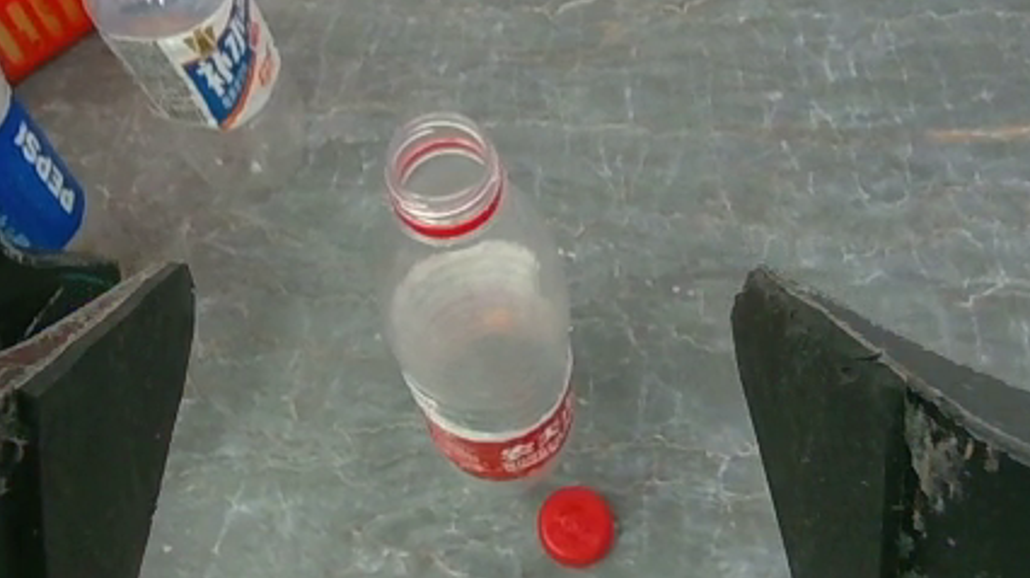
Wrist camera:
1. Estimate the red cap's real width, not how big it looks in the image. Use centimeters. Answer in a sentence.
A grasp on the red cap requires a jaw opening of about 3.0 centimetres.
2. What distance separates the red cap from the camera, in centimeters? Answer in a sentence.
The range from the camera to the red cap is 40.1 centimetres.
